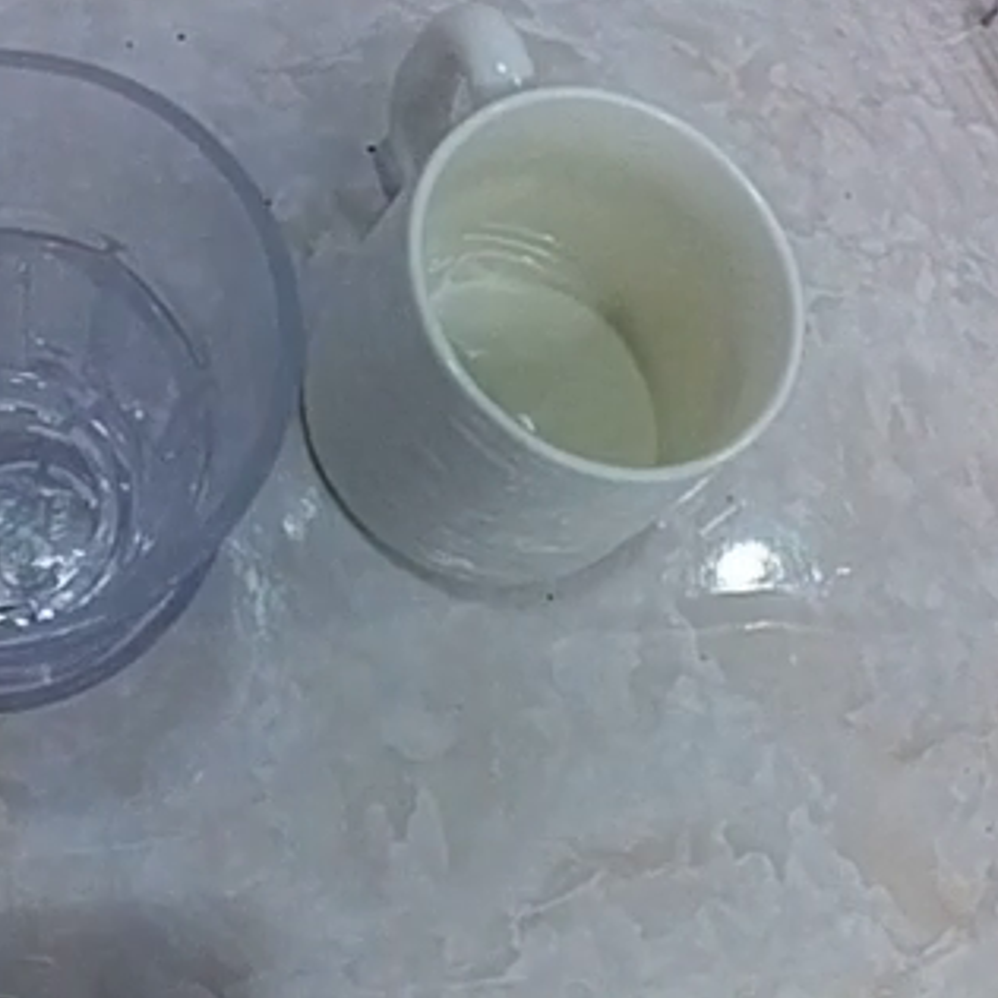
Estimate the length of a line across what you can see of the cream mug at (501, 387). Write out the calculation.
Actual span ~ 12.2 cm
Opposite edges: (402, 557), (662, 113)
Span in pixels = sqrt((662 - 402)**2 + (557 - 113)**2) = 515 px
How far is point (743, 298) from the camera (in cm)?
25.1
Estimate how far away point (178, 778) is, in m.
0.25
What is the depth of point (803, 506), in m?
0.33
